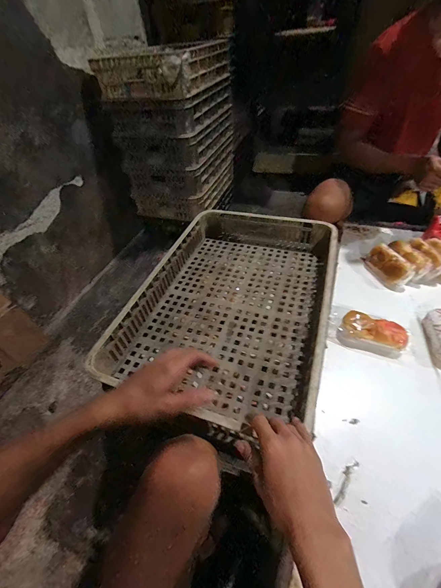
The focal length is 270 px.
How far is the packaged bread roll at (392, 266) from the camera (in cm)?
79.0
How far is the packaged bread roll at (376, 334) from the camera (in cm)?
63.1
